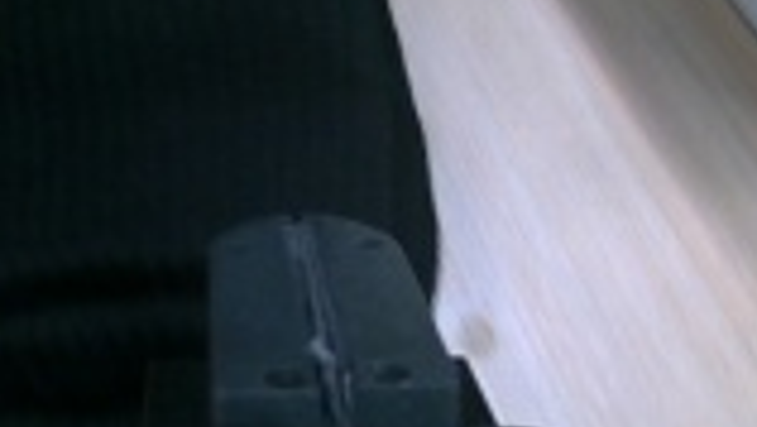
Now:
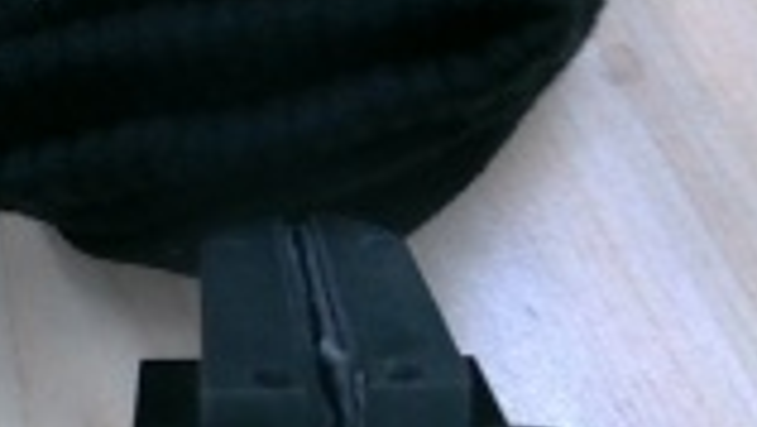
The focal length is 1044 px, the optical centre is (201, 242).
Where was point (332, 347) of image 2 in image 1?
on the gripper
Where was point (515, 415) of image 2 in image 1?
out of view
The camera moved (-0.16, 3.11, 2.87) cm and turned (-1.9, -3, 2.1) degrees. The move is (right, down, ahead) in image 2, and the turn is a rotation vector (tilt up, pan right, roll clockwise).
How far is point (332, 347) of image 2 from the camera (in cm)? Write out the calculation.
Same point in image 1: it moves with the camera, so can't triangulate
Estimated depth: about 7.5 cm
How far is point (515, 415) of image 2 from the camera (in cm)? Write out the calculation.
Same point in image 1: out of view, so can't triangulate
Estimated depth: about 12.1 cm
